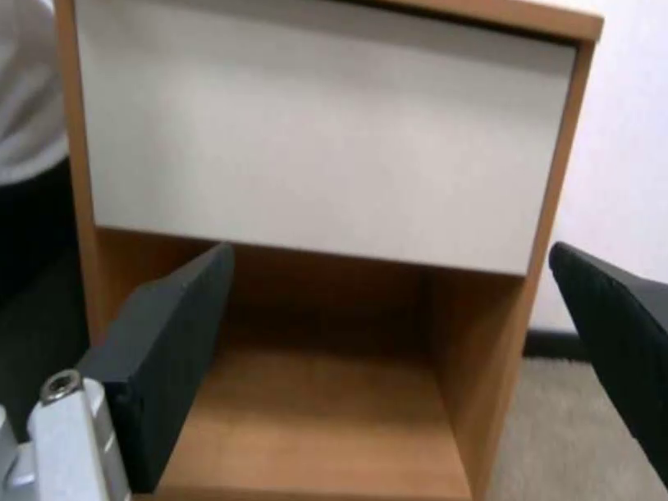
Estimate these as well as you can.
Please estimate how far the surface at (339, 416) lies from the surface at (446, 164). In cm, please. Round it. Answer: 30
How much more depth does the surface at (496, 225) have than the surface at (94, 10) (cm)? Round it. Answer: 5
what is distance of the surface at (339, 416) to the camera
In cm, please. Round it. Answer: 51
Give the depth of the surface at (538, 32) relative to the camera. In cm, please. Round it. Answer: 29
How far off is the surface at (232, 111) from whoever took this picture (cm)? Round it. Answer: 32
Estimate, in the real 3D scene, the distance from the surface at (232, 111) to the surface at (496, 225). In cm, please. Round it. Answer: 23
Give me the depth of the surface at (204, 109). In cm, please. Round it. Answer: 32
